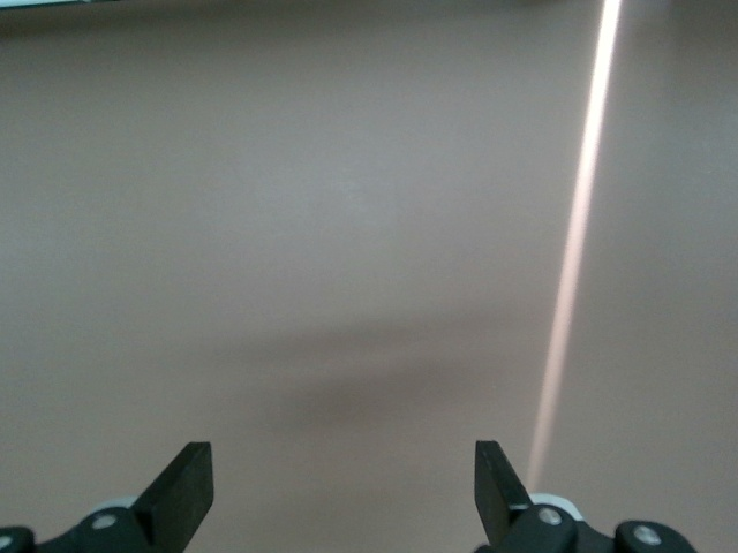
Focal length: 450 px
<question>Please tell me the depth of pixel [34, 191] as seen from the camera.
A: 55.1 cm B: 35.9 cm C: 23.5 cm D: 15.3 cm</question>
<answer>A</answer>
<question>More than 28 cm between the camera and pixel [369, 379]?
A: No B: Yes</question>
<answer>B</answer>
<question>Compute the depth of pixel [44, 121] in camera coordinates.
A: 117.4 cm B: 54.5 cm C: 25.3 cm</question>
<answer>B</answer>
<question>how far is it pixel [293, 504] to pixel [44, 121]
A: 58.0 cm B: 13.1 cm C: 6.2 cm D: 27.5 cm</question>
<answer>A</answer>
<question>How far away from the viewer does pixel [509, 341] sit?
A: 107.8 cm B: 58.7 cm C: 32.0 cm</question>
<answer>B</answer>
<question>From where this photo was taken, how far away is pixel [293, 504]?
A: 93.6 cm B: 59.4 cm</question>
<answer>B</answer>
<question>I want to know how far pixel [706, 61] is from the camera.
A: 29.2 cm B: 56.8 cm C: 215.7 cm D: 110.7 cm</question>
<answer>B</answer>
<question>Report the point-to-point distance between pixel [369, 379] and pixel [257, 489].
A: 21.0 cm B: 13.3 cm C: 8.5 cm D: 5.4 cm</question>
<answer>A</answer>
